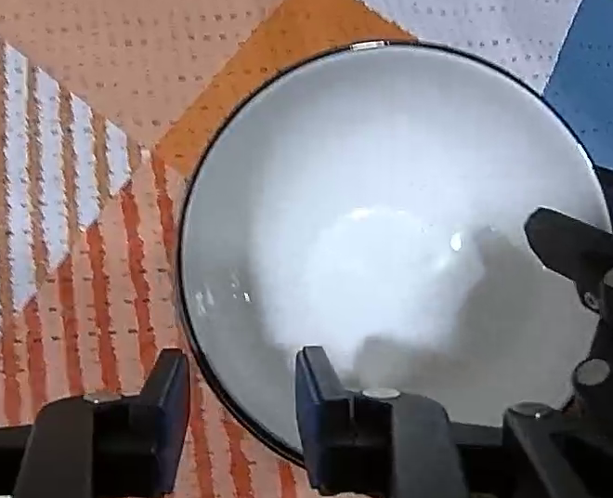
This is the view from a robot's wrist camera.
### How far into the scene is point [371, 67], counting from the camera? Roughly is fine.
around 7 inches

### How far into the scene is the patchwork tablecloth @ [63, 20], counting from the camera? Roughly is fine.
around 11 inches

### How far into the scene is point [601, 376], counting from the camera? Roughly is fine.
around 5 inches

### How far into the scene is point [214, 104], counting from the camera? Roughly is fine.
around 11 inches

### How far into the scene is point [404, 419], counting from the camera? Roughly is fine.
around 4 inches

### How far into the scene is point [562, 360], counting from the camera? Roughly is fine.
around 7 inches

